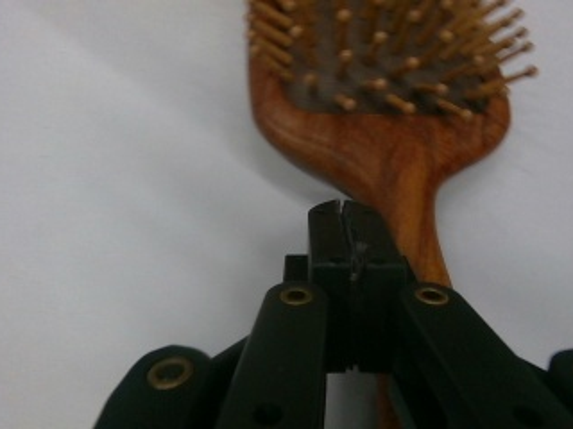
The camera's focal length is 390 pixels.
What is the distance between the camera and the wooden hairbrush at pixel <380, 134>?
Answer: around 3.9 inches
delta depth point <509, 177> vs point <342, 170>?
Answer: around 1.1 inches
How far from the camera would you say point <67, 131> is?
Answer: around 4.7 inches
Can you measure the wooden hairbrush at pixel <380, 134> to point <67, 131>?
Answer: around 3.7 inches
